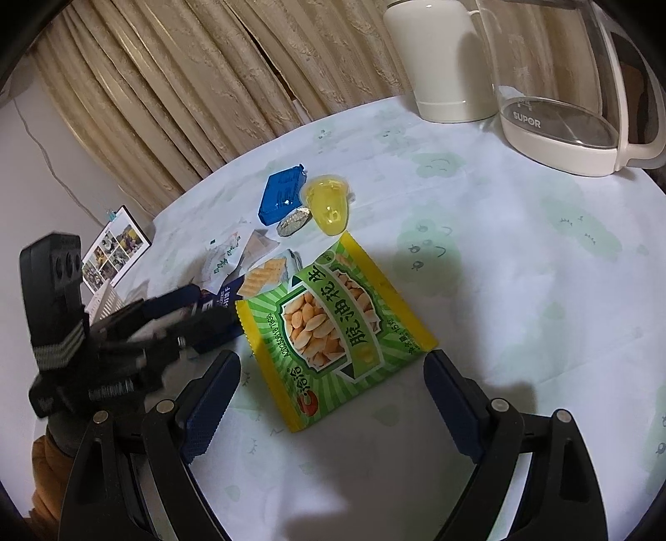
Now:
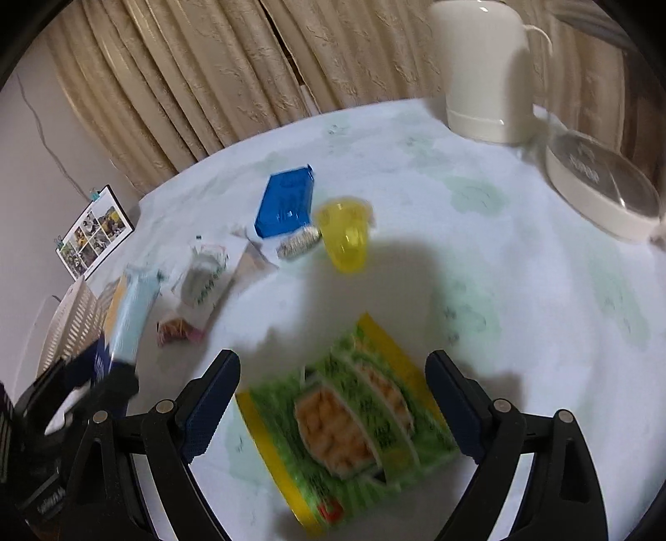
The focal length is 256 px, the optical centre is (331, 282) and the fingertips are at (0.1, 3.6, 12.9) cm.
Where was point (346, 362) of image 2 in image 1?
[326, 271]
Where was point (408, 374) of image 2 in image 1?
[378, 283]
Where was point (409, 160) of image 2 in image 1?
[384, 147]
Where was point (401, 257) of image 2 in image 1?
[375, 216]
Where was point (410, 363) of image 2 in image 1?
[380, 274]
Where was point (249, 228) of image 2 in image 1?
[255, 220]
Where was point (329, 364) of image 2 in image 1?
[312, 274]
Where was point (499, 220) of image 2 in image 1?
[456, 178]
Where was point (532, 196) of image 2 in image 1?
[487, 156]
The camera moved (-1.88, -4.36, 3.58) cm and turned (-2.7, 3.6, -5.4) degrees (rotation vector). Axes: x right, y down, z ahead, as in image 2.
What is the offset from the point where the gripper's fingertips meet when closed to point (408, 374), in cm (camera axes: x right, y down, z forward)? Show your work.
In image 1: (378, 283)
Lens distortion: small
Without the rotation = (378, 283) rotated by (2.7, -3.6, 5.4) degrees = (362, 275)
Parallax in y = 275 - 374 = -99 px
Pixels from centre = 275 - 282 = -7 px
Depth = (focal length * move down - pixels from centre * move ahead) / parallax = (256 * (-4.36) - (-7) * 3.58) / (-99) = (-1116.16 - (-25.06)) / (-99) = -1091.1 / (-99) = 11.0 cm
Right of the camera: about 3.6 cm
Down from the camera: about 4.3 cm
Offset = (right, down, depth) - fingertips = (3.6, 4.3, 11.0) - (0.1, 3.6, 12.9) = (3.5, 0.7, -1.9) cm
Between the fingers? maybe
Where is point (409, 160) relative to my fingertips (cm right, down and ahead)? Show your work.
In image 1: (384, 147)
Lens distortion: significant, but it mostly cancels in the depth
Without the rotation = (384, 147) rotated by (2.7, -3.6, 5.4) degrees = (382, 138)
Parallax in x = 382 - 409 = -27 px
Pixels from centre = 382 - 331 = 51 px
Depth = (focal length * move right - pixels from centre * move ahead) / parallax = (256 * (-1.88) - 51 * 3.58) / (-27) = (-481.28 - 182.58) / (-27) = -663.86 / (-27) = 24.6 cm
Right of the camera: about 8.5 cm
Down from the camera: about -13.2 cm
Offset = (right, down, depth) - fingertips = (8.5, -13.2, 24.6) - (0.1, 3.6, 12.9) = (8.4, -16.8, 11.7) cm
Between the fingers? no
